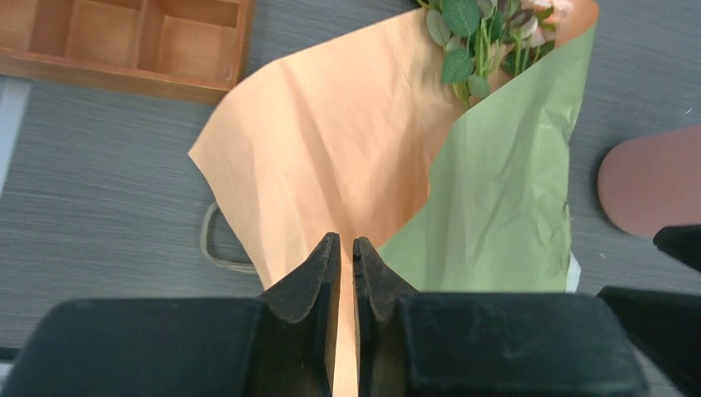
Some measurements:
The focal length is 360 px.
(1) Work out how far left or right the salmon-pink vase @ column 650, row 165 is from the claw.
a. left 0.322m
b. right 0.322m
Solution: b
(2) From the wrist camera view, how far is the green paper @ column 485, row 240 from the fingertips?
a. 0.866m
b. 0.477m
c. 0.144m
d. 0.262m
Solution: d
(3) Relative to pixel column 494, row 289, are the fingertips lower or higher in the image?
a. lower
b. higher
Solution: b
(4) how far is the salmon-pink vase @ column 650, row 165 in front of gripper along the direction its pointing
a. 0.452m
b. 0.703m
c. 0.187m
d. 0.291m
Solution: c
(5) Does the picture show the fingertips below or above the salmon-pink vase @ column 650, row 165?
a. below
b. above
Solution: a
